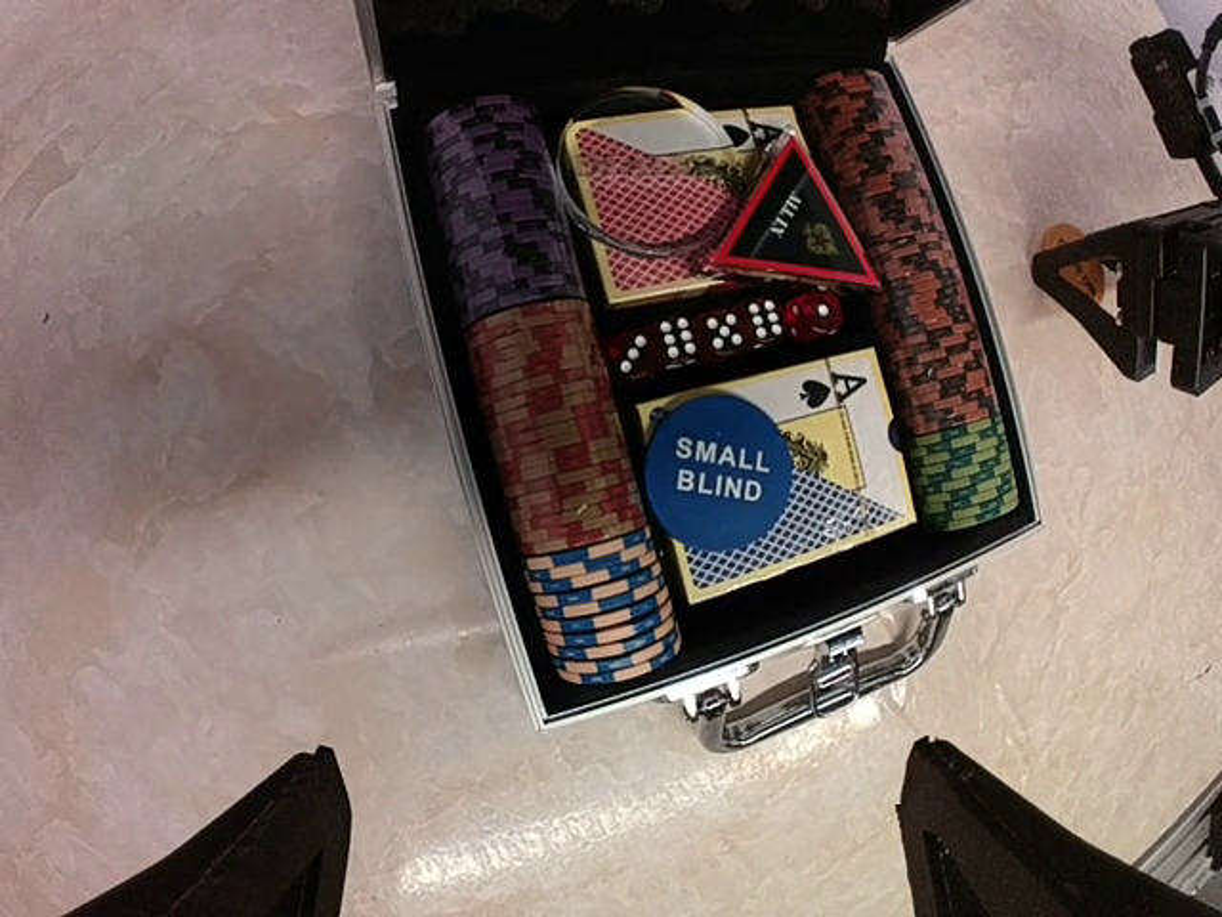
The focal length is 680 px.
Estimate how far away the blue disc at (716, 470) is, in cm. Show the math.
Actual size ≈ 4.7 cm
Edge pixels: (683, 404), (752, 541)
Apparent size = √((752 - 683)² + (541 - 404)²) = 153 px
Distance from the camera = focal length · actual size / apparent size = 680 · 4.7 / 153 = 20.9 cm
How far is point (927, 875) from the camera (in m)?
0.08
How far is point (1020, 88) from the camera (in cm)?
28.9
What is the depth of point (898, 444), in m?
0.22
